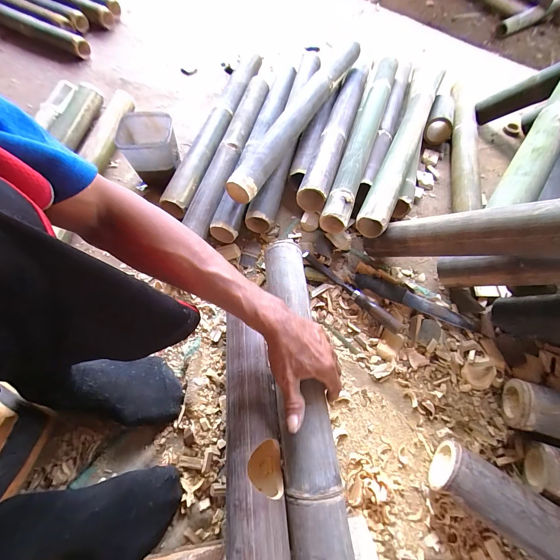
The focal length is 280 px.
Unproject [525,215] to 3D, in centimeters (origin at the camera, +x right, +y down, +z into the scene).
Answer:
(32.1, -8.5, 36.3)

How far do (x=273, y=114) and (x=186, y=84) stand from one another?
35.2 centimetres

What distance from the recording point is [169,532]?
1.327 feet

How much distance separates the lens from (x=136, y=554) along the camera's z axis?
1.257 feet

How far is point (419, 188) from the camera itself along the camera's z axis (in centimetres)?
69.3

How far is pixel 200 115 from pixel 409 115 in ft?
1.76

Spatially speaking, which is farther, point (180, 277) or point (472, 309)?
point (472, 309)

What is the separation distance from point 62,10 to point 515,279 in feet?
4.91

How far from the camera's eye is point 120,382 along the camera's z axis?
45.3 cm

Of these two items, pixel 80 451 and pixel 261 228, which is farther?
pixel 261 228

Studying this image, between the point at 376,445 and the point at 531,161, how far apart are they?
0.52m

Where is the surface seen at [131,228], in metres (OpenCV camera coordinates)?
(-0.160, -0.055, 0.302)

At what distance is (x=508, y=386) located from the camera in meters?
0.48

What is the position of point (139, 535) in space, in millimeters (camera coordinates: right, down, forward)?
(-193, 350, 386)

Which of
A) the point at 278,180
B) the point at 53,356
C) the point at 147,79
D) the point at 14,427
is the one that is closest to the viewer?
the point at 53,356

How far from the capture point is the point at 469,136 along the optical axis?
0.72 m

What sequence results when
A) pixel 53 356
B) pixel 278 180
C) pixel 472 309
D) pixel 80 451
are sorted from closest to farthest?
pixel 53 356 → pixel 80 451 → pixel 472 309 → pixel 278 180

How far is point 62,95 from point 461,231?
1.05 m

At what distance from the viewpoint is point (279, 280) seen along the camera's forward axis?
486 mm

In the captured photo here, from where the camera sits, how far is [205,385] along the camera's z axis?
47.8cm

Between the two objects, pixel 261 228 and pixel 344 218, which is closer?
pixel 344 218

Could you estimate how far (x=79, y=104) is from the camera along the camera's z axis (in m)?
0.76

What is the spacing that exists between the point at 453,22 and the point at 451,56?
0.64 metres
